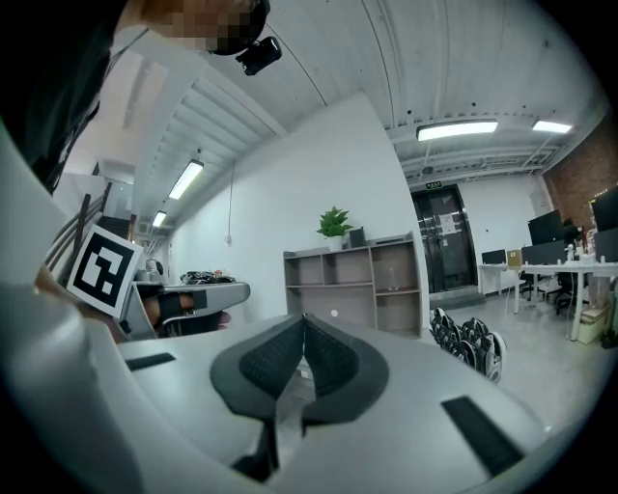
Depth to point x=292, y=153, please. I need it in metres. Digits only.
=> 1.381
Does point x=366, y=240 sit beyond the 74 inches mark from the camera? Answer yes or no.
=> no
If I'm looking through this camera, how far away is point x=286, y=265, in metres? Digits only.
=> 1.097
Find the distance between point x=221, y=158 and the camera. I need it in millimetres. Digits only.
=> 1938
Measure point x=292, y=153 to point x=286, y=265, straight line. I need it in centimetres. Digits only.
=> 114.8
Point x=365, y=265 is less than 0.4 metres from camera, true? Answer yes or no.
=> no
